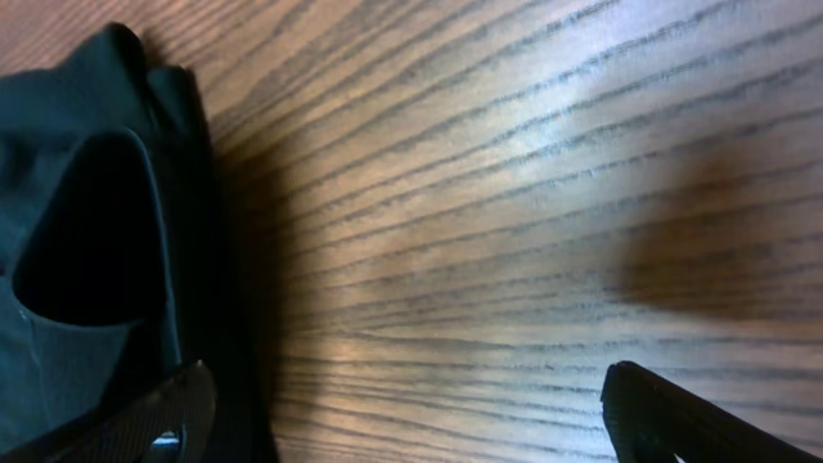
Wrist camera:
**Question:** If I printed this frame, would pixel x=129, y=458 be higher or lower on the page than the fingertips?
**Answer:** lower

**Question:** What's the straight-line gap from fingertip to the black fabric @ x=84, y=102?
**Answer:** roughly 18.7 centimetres

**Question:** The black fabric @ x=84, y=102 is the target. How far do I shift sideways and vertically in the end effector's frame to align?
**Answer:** left by 14.1 centimetres; up by 4.7 centimetres

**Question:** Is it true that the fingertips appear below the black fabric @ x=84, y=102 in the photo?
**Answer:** yes

